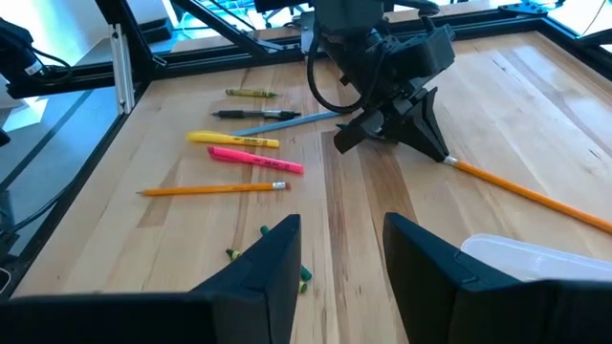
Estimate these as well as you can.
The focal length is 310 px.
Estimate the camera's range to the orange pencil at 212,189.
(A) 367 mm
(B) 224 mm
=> A
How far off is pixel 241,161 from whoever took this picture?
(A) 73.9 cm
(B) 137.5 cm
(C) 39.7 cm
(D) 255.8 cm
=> C
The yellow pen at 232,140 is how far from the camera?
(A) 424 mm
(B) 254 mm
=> A
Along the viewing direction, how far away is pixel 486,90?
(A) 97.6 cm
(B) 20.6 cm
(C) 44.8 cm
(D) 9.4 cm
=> C
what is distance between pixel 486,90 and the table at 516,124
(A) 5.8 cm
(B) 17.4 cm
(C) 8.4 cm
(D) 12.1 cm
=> C
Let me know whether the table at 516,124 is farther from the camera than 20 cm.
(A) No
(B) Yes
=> B
